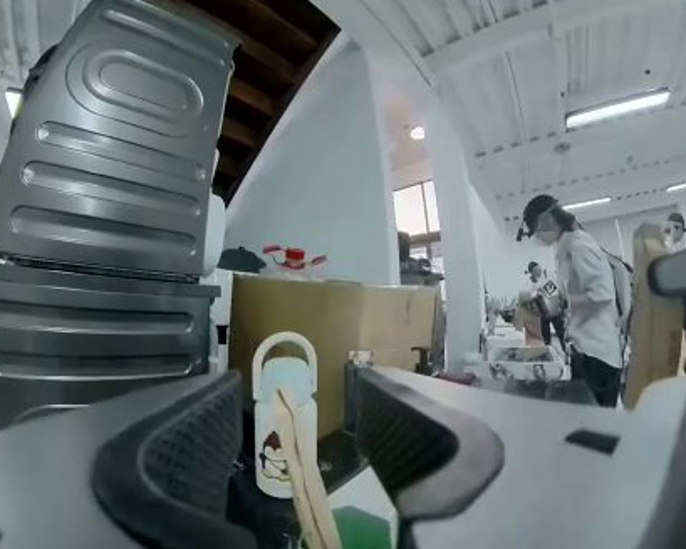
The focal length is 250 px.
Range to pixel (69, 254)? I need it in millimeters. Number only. 307
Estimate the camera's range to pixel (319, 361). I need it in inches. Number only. 24
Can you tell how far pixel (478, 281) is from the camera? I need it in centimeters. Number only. 173
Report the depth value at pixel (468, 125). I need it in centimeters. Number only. 259
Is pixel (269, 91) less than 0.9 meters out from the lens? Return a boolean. false
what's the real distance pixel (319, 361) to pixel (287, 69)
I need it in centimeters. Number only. 178
